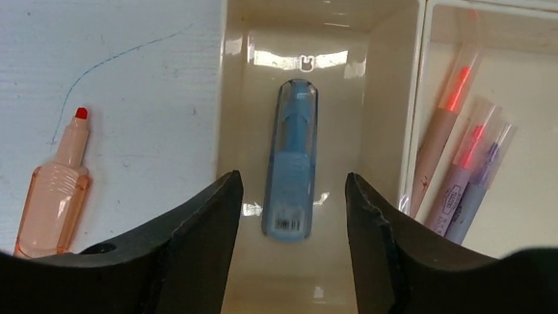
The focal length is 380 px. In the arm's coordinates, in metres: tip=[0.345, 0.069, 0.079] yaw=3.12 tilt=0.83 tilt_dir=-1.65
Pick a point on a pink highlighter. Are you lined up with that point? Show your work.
Pink highlighter: at (61, 182)
Going straight down, the gripper lands at: (291, 172)
Offset right in the picture ~ -0.117 m
Offset up in the picture ~ -0.009 m
Picture right, in the arm's axes = (cos(yaw), sin(yaw)) = (cos(3.12), sin(3.12)) = (-1.000, 0.022)
Picture up, in the arm's axes = (-sin(yaw), cos(yaw)) = (-0.022, -1.000)
Move = offset right * picture right + offset up * picture up = -0.117 * (-1.000, 0.022) + (-0.009) * (-0.022, -1.000) = (0.117, 0.006) m
Goal = tip + move = (0.345, 0.069) + (0.117, 0.006) = (0.462, 0.075) m
Length of the move = sqrt(0.117**2 + 0.006**2) = 0.117 m
Lined up (within 0.02 m)? 0.117 >= 0.02, so no
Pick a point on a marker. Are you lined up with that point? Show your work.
Marker: at (499, 140)
Going straight down, the gripper lands at: (291, 172)
Offset right in the picture ~ 0.120 m
Offset up in the picture ~ 0.015 m
Picture right, in the arm's axes = (cos(yaw), sin(yaw)) = (cos(3.12), sin(3.12)) = (-1.000, 0.022)
Picture up, in the arm's axes = (-sin(yaw), cos(yaw)) = (-0.022, -1.000)
Move = offset right * picture right + offset up * picture up = 0.120 * (-1.000, 0.022) + 0.015 * (-0.022, -1.000) = (-0.120, -0.012) m
Goal = tip + move = (0.345, 0.069) + (-0.120, -0.012) = (0.225, 0.057) m
Length of the move = sqrt((-0.120)**2 + (-0.012)**2) = 0.121 m
Lined up (within 0.02 m)? 0.121 >= 0.02, so no
